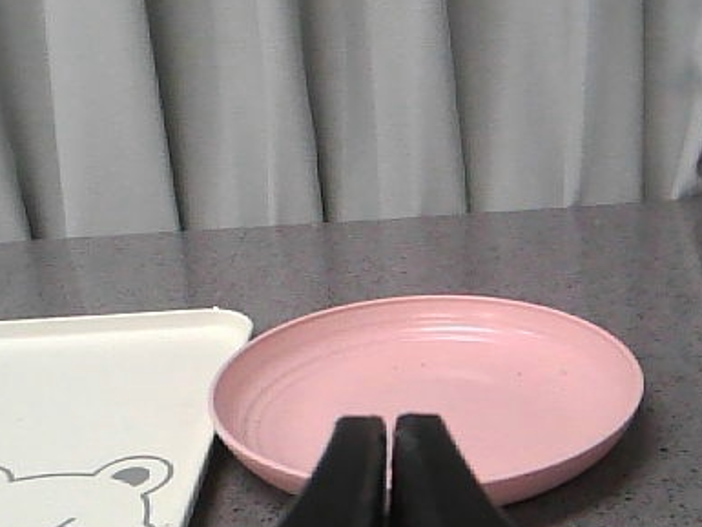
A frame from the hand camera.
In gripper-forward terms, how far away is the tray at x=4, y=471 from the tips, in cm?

24.2

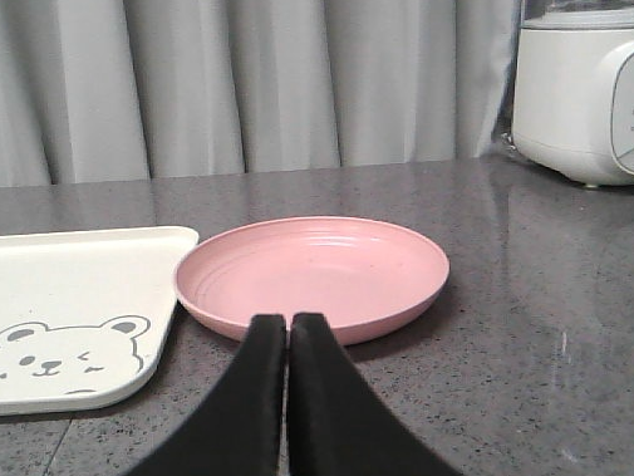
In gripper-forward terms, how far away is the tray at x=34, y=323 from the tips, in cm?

27.9

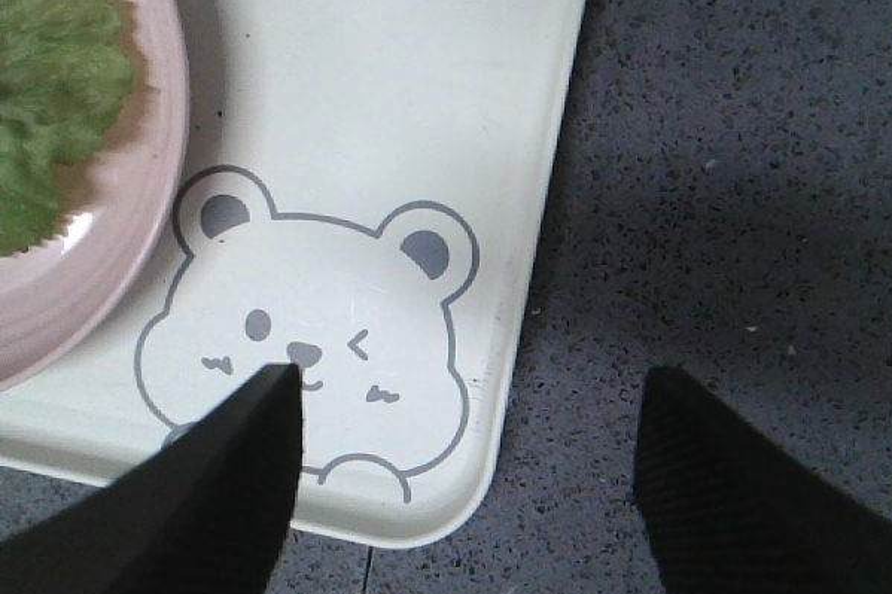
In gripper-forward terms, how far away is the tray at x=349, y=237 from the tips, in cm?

12.7

